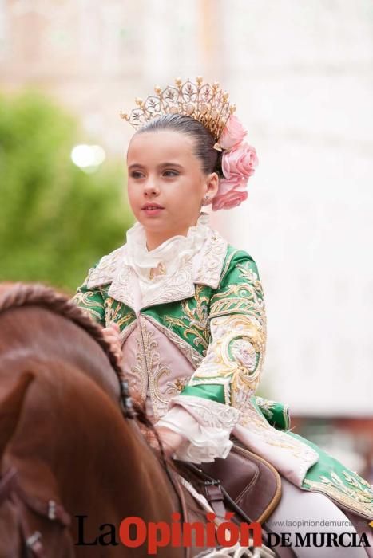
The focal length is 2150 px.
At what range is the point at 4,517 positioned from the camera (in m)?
4.04

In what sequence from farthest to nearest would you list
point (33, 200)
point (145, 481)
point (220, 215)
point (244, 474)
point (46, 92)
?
point (220, 215) > point (46, 92) > point (33, 200) > point (244, 474) > point (145, 481)

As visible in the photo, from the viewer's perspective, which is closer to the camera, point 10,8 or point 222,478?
point 222,478

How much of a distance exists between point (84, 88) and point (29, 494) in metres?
37.8

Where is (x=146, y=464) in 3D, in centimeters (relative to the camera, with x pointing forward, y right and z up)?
(511, -10, -44)

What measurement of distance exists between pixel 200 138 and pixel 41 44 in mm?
35084

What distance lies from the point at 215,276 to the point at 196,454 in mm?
853

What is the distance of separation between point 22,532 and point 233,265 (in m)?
2.40

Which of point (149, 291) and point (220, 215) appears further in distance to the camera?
point (220, 215)

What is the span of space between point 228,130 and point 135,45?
36.0 metres

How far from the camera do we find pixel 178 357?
620 centimetres

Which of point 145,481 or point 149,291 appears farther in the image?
point 149,291

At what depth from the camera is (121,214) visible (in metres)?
31.3

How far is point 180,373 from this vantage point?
620 centimetres

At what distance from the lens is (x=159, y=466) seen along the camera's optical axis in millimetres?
5320

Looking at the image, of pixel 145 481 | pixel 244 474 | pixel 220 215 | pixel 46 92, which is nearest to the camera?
pixel 145 481

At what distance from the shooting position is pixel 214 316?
618 cm

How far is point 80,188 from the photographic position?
31578 millimetres

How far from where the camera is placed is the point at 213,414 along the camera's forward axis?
5.65 metres

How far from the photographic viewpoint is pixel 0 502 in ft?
13.2

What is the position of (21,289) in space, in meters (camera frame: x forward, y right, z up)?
(4.59, -0.35, -0.02)

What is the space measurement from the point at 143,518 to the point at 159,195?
1604 millimetres

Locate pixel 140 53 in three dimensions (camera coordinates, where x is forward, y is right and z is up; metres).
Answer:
(42.41, -0.90, 4.45)
